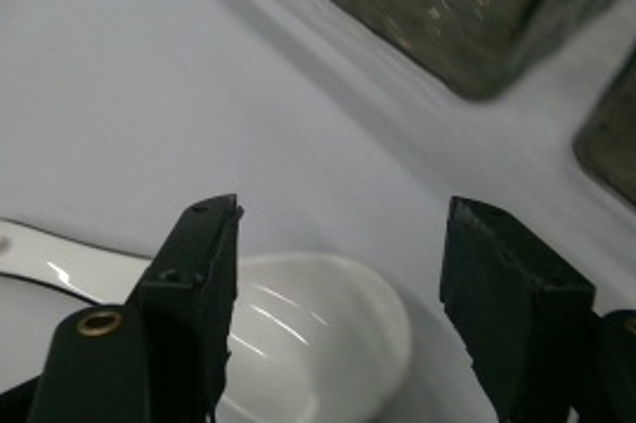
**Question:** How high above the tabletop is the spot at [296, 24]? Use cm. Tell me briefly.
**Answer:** Its height is 0 cm.

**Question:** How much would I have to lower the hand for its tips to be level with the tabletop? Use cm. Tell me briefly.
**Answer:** The tips are 3 cm up.

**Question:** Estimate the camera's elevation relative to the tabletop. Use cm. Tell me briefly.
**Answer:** The camera is at 13 cm.

